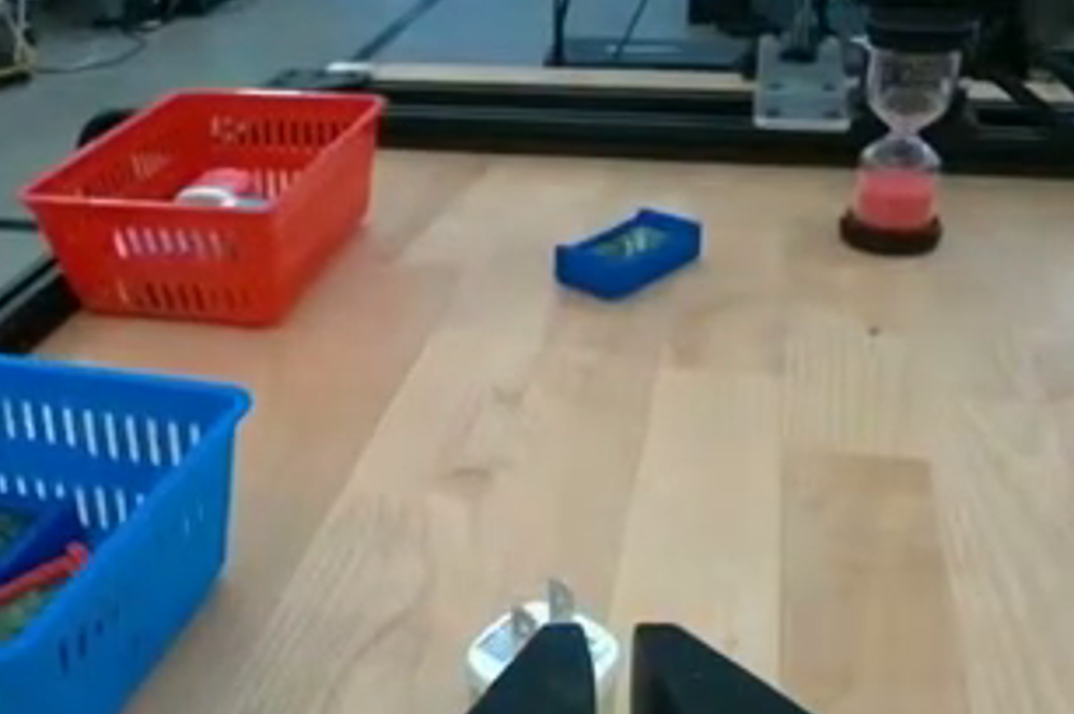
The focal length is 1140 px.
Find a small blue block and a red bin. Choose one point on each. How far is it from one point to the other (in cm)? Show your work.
Small blue block: pixel (613, 260), depth ≈ 48.0 cm
Red bin: pixel (180, 260), depth ≈ 46.0 cm
Difference across the image ≈ 17.8 cm
Depth difference = 48.0 − 46.0 = 2.0 cm
Total distance = √(difference across the image² + depth difference²) = √(17.8² + 2.0²) = 17.9 cm
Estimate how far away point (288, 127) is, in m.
0.558
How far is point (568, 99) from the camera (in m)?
0.669
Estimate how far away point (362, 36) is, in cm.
384.6
